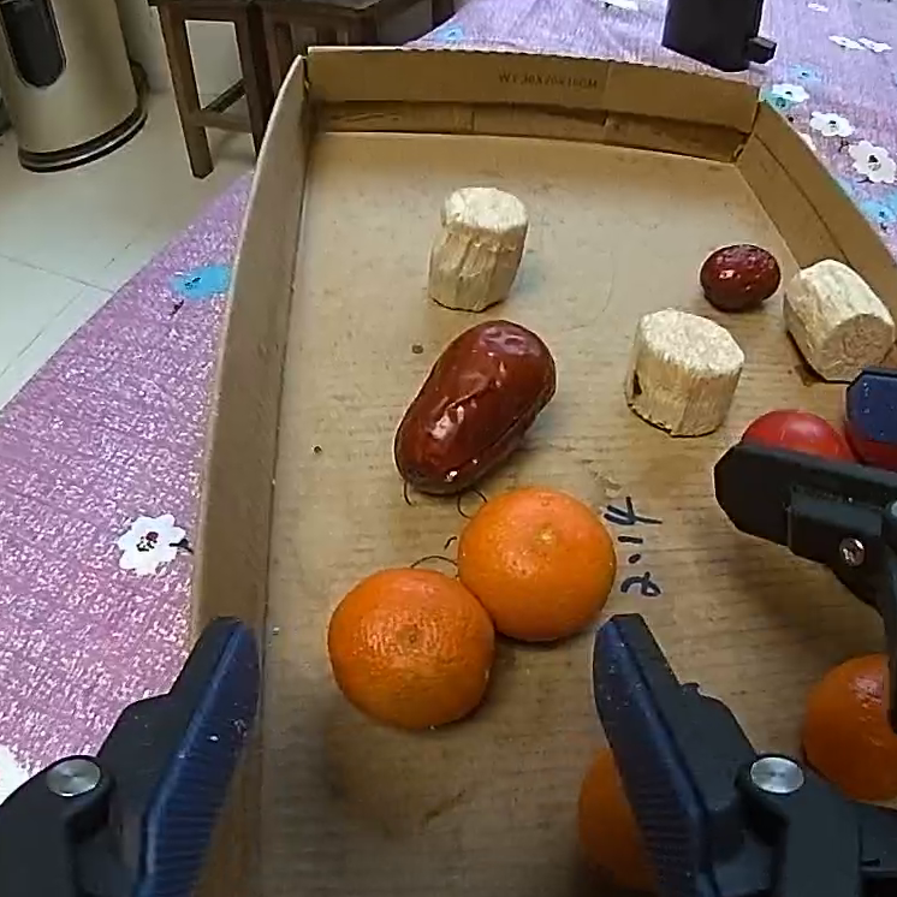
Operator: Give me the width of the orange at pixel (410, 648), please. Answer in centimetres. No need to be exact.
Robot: From the image, the width of the orange at pixel (410, 648) is estimated at 3 cm.
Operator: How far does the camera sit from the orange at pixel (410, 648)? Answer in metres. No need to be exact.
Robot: The orange at pixel (410, 648) sits 0.13 m from the camera.
